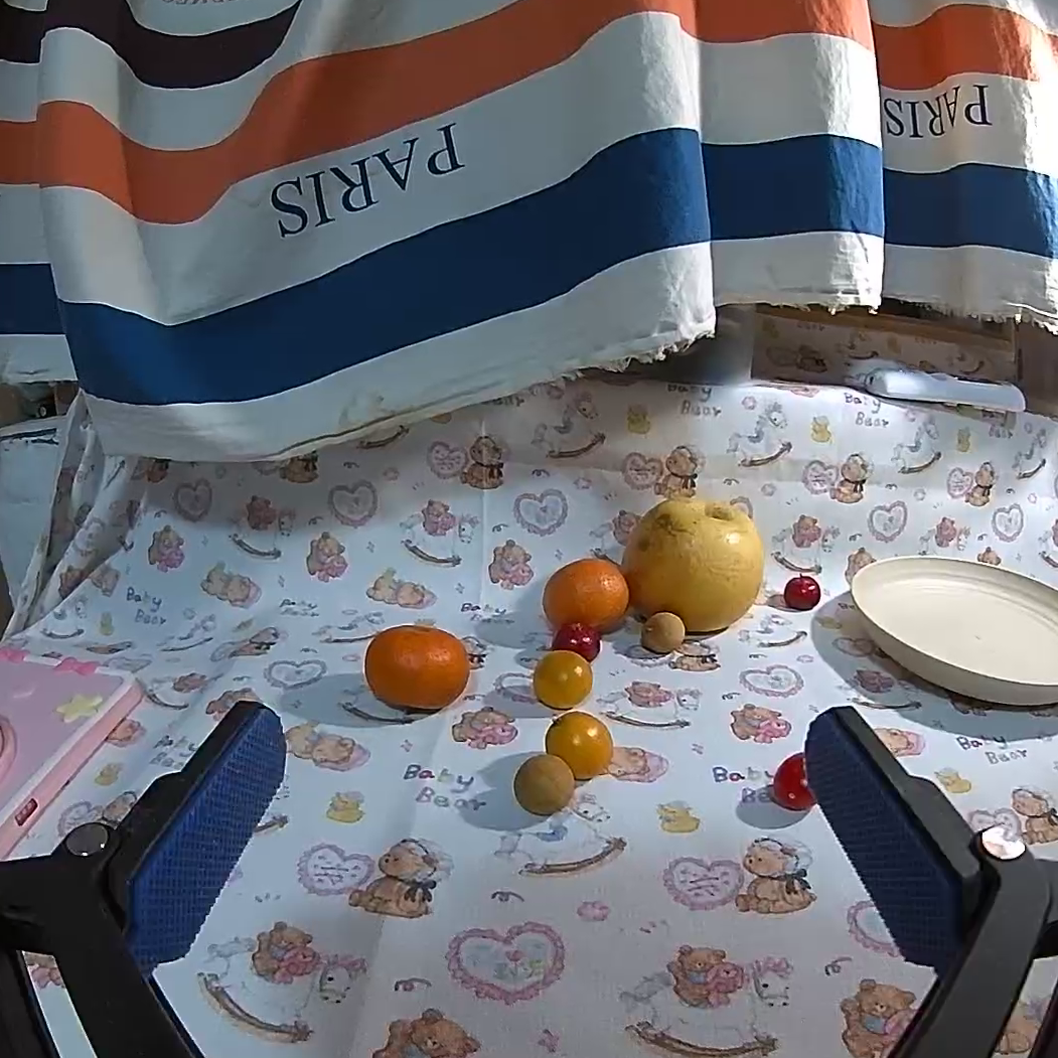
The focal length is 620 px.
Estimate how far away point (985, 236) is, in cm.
32.2
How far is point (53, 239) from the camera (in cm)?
26.7
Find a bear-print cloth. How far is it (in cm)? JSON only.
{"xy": [423, 971], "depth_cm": 15.0}
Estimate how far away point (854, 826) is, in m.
0.082
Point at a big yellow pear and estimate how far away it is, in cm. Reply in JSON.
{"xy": [692, 558], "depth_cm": 34.4}
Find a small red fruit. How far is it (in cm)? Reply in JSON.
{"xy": [569, 635], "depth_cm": 33.3}
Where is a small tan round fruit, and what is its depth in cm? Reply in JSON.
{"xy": [663, 635], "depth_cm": 34.1}
